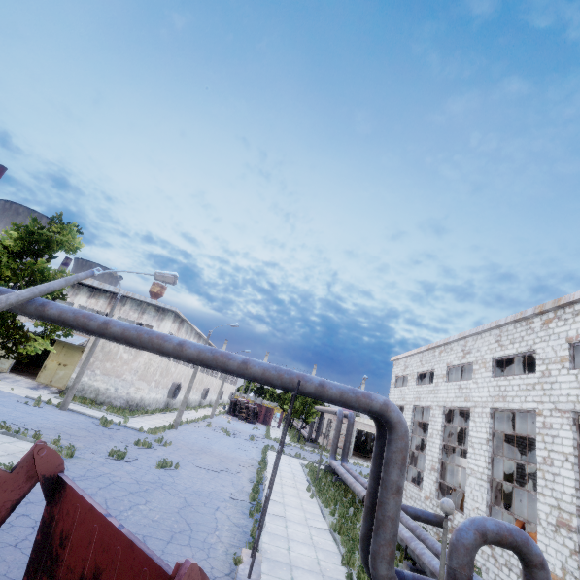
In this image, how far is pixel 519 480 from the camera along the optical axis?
89.6ft

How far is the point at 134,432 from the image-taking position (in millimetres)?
21460

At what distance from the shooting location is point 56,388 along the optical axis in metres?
28.2

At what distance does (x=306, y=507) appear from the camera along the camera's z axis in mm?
15889

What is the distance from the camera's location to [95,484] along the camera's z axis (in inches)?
454

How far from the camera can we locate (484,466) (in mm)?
14717

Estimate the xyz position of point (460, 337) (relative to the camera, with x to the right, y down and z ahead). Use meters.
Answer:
(10.60, 3.00, 19.29)

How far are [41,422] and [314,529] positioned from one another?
51.7ft

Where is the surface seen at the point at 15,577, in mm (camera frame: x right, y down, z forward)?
(-5404, 5666, 6226)

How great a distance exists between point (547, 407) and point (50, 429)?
2337 centimetres

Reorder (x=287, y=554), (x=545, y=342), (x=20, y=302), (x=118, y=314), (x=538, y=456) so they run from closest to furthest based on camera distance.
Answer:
(x=20, y=302)
(x=287, y=554)
(x=538, y=456)
(x=545, y=342)
(x=118, y=314)

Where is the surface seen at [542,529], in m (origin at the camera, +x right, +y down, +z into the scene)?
(9.02, 8.59, 11.08)

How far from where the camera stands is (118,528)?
3.30 metres

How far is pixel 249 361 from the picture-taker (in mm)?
8688

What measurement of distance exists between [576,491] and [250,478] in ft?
48.5

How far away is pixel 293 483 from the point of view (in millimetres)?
20018

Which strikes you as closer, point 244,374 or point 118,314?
point 244,374

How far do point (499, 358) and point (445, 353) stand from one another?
5397mm

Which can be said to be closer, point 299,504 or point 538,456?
point 538,456

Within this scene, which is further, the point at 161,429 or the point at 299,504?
the point at 161,429

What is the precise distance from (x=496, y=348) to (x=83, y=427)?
23.9 m

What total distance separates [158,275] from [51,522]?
9.26 meters

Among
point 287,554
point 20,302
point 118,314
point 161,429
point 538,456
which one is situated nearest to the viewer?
point 20,302
